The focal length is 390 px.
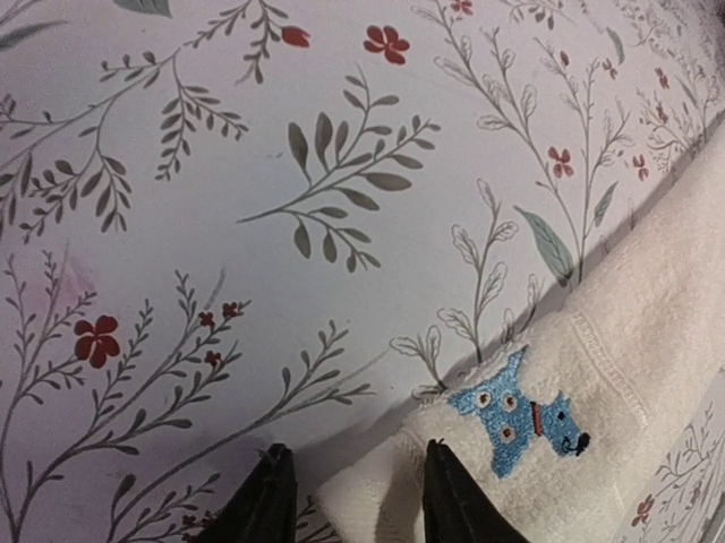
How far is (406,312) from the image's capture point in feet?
0.36

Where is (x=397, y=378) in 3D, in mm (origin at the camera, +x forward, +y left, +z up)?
(106, -11, -32)

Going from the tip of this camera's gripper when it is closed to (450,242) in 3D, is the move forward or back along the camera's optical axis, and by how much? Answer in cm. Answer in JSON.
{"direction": "forward", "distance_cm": 2.1}

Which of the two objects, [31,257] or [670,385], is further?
[670,385]

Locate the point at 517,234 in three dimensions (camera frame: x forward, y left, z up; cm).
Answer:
(12.3, -5.3, 1.1)

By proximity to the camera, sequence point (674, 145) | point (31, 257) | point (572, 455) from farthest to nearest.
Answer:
point (674, 145)
point (572, 455)
point (31, 257)

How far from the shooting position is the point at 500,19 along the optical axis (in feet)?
0.44

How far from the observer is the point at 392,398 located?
105 mm

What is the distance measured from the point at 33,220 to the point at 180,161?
0.156ft

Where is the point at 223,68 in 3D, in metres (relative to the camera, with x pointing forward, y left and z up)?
(0.101, 0.040, 0.059)

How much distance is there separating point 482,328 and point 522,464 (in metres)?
0.05

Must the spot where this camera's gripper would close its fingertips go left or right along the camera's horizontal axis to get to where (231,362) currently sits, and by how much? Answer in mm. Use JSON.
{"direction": "left", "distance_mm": 33}

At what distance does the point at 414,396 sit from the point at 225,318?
0.06 metres

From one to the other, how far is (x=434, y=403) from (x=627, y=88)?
0.19 m

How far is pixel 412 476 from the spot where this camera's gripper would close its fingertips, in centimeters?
1.8

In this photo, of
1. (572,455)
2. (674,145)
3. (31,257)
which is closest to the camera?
(31,257)

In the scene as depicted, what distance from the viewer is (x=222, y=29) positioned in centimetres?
10.1

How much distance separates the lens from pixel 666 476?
0.14 meters

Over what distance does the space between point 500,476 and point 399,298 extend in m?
0.07

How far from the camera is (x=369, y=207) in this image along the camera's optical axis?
10.9 centimetres

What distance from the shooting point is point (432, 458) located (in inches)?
3.36

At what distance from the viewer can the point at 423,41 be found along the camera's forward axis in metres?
0.12

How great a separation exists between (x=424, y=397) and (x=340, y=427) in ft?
0.09

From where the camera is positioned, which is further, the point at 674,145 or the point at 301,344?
the point at 674,145

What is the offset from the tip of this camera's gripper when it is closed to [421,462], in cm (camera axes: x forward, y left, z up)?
(0.5, -1.8, -0.4)

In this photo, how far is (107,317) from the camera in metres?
0.09
